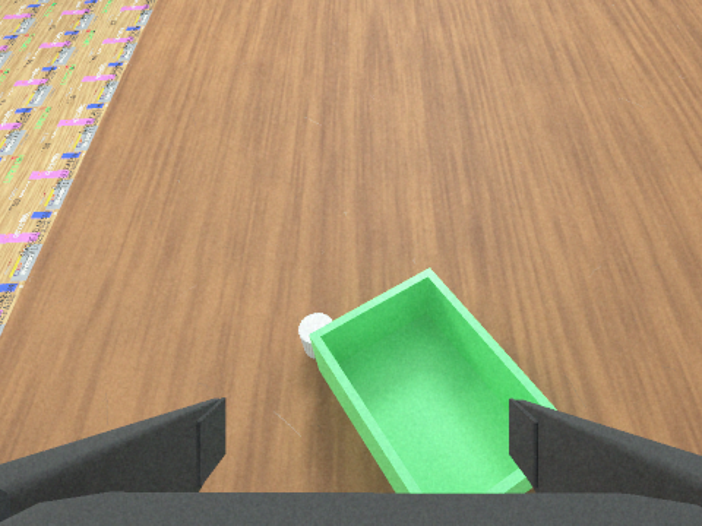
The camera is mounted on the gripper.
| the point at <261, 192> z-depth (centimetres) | 35.3 |
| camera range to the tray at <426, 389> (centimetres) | 25.5 |
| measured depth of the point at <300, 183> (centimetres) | 35.5 |
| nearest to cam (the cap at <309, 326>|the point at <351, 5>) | cap at <309, 326> |
